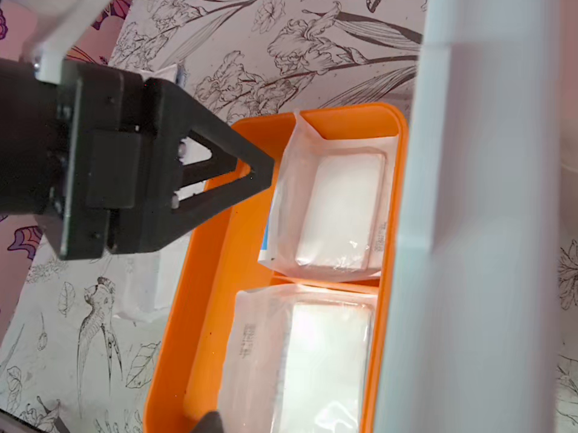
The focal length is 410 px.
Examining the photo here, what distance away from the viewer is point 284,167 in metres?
0.28

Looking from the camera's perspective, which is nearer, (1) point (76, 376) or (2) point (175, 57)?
(1) point (76, 376)

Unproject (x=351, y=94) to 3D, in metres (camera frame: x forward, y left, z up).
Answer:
(0.438, -0.072, 0.125)

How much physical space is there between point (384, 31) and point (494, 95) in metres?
0.42

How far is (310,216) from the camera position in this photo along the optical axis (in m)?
0.28

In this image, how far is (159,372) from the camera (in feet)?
1.01

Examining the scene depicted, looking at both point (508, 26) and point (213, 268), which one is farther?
point (213, 268)

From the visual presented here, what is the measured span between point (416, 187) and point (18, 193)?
152mm

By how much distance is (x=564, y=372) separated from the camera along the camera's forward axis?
0.831ft

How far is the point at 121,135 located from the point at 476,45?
0.437 feet

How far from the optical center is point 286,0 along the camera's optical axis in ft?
1.81

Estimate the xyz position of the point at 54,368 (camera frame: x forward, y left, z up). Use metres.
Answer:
(0.582, 0.288, -0.178)

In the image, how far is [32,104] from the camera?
16.0cm

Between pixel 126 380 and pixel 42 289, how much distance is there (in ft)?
0.80

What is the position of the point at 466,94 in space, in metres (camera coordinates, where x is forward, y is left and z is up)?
(0.065, -0.030, 0.019)

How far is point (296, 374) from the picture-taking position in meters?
0.27

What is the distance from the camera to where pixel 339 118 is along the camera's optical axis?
27.4 centimetres

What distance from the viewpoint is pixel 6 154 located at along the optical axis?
0.16m

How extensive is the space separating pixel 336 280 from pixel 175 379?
5.58 inches

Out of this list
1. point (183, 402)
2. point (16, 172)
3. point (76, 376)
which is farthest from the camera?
point (76, 376)

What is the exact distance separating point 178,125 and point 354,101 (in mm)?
293

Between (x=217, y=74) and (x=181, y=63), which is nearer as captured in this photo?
(x=217, y=74)

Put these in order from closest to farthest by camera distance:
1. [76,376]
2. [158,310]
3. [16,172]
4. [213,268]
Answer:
[16,172]
[213,268]
[158,310]
[76,376]
